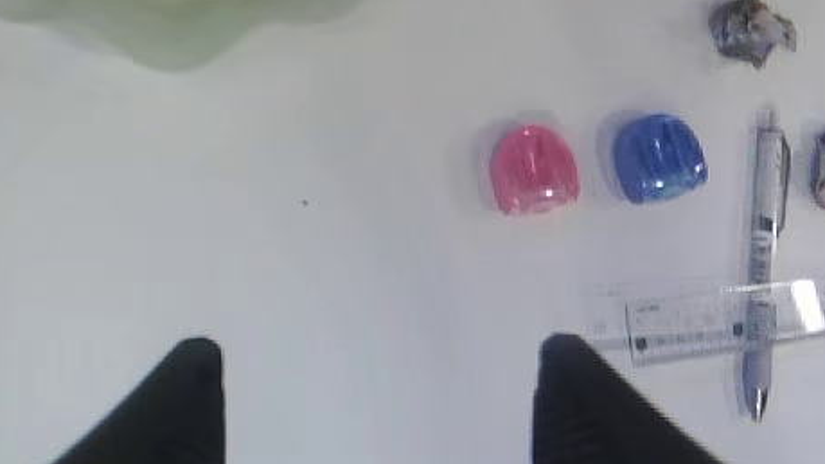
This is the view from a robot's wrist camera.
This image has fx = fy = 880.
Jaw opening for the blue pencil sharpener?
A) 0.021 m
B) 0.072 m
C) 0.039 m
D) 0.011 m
C
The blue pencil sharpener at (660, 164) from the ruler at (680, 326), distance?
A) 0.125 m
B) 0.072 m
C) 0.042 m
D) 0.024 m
B
